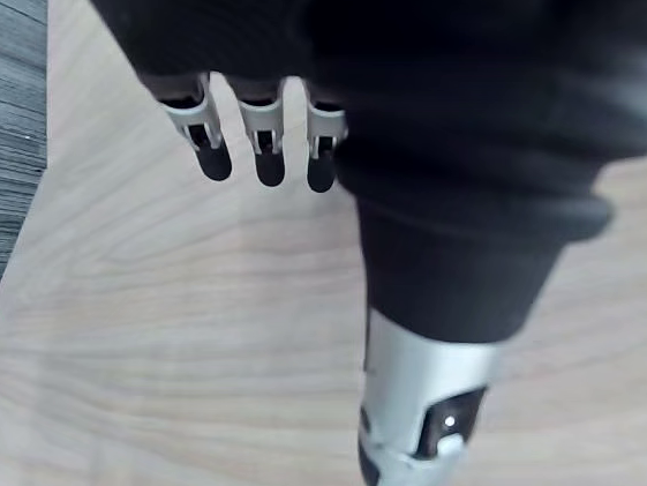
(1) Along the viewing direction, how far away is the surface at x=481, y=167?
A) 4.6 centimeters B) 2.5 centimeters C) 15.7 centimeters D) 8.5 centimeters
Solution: A
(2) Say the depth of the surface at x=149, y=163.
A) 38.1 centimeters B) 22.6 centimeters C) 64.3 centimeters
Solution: A
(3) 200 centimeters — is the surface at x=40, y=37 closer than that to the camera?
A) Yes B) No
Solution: A
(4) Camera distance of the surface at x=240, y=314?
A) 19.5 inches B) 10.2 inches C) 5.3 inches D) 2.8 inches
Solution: B
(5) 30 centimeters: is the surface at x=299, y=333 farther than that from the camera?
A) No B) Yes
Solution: A
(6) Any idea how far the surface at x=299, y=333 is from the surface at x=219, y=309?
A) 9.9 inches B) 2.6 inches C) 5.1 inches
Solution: B
